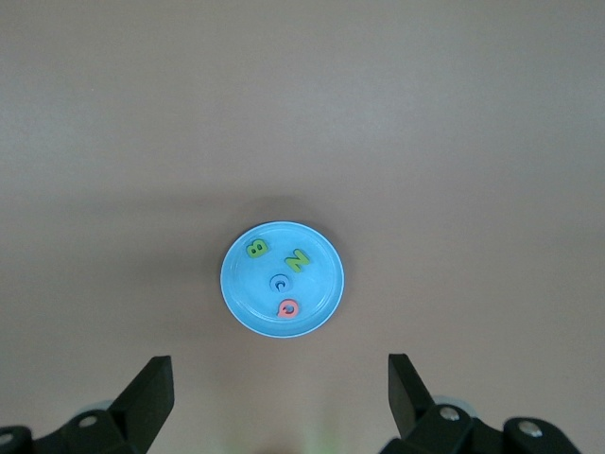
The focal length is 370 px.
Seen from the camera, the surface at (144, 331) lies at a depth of 625 mm.
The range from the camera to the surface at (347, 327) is 631 mm.
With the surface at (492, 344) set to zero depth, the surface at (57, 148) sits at -85 mm.
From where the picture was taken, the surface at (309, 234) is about 580 mm away.
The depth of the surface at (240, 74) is 542 mm.
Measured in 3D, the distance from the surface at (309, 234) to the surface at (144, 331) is 333 mm.
